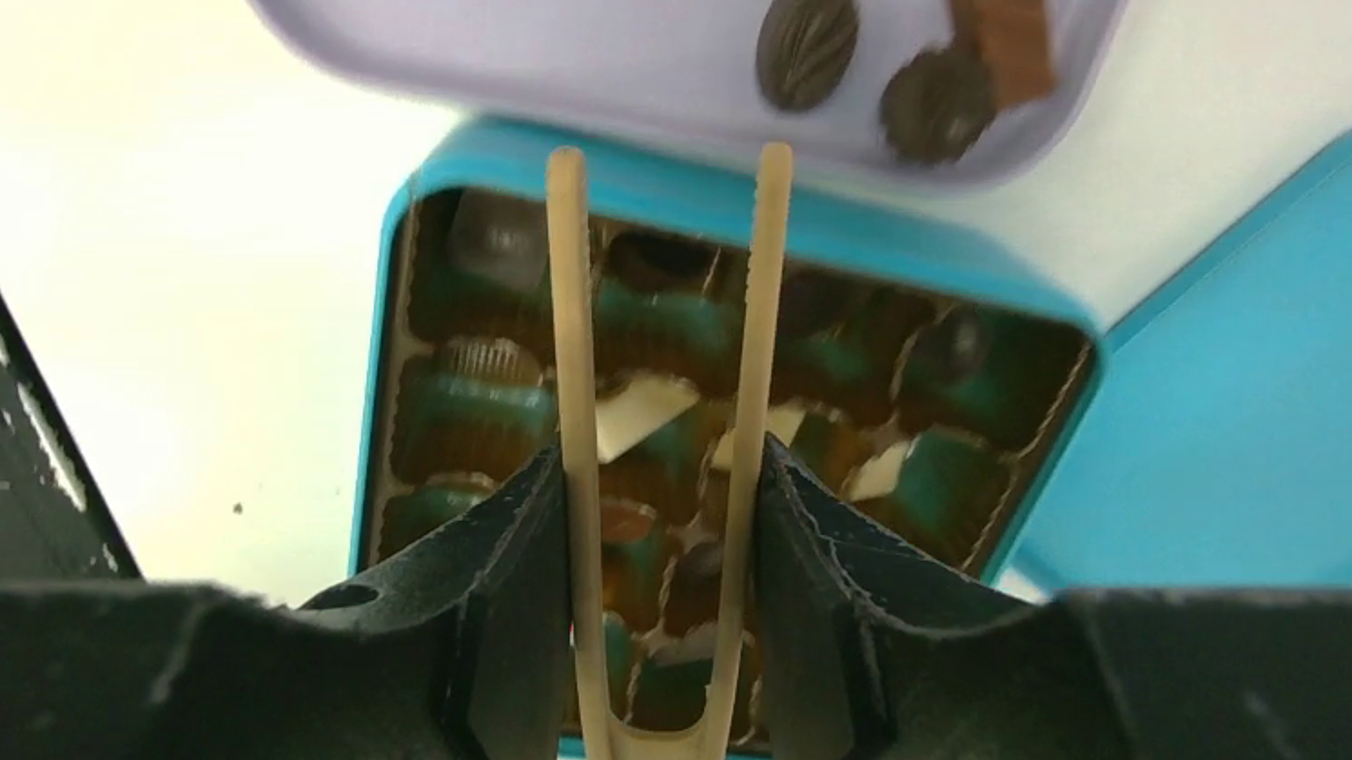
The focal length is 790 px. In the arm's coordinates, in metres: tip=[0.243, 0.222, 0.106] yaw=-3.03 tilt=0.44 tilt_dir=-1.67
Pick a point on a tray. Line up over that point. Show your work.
Tray: at (576, 20)
Going straight down, the gripper lands at: (639, 306)
Error right in the picture ≈ -0.014 m
Error up in the picture ≈ 0.070 m
Picture right, in the arm's axes = (cos(yaw), sin(yaw)) = (cos(-3.03), sin(-3.03)) = (-0.994, -0.111)
Picture up, in the arm's axes = (-sin(yaw), cos(yaw)) = (0.111, -0.994)
Move = error right * picture right + error up * picture up = -0.014 * (-0.994, -0.111) + 0.070 * (0.111, -0.994) = (0.022, -0.068) m
Goal = tip + move = (0.243, 0.222) + (0.022, -0.068) = (0.265, 0.154) m
Distance to move = sqrt(0.022^2 + (-0.068)^2) = 0.071 m
Lined up to begin with (within 0.02 m)? 0.071 >= 0.02, so no
